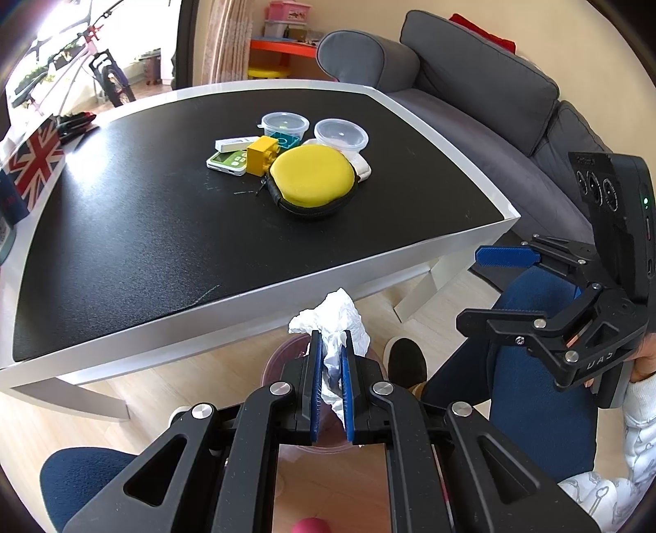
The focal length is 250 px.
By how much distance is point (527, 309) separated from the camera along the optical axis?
21.5cm

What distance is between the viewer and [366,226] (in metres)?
0.227

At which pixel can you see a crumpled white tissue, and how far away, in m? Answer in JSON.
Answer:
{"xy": [334, 321], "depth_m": 0.122}

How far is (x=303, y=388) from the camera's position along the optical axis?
8.1 cm

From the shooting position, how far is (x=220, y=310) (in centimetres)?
16.4

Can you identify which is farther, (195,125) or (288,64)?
(288,64)

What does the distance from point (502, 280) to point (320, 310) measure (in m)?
0.980

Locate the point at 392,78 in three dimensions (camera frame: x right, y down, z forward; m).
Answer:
(0.198, -0.651, 0.610)

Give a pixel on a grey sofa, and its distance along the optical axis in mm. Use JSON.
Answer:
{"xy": [471, 102], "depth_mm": 783}

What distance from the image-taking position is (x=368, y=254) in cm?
20.8

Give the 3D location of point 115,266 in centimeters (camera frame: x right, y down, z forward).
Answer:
(-17.3, -1.0, 14.7)

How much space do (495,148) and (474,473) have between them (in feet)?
2.914

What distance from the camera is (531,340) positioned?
0.092 m

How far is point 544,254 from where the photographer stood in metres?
0.149

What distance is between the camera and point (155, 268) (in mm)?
156

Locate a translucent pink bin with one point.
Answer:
(278, 361)

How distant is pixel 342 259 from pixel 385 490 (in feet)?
1.959

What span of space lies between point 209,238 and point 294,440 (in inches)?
6.50

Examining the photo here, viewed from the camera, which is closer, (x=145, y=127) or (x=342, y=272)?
(x=342, y=272)

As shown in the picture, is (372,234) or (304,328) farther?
(372,234)
